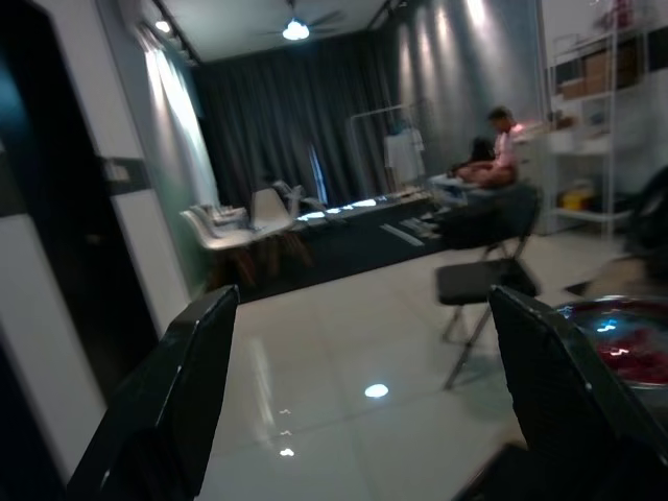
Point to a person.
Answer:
(499,146)

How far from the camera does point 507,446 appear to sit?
1.304ft

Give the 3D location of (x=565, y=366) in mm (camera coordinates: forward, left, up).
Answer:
(77, -42, -22)

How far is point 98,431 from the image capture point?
0.220 ft

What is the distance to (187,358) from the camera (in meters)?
0.076

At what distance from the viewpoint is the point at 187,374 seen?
0.245 ft

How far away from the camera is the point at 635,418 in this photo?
2.56 inches

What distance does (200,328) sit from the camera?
0.084 m

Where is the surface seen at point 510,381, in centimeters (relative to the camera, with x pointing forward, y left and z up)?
(10.3, -4.3, -3.3)

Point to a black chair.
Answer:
(485, 276)

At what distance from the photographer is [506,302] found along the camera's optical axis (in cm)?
9.8

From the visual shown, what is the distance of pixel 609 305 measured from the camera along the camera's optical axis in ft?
1.465

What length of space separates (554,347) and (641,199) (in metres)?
0.723
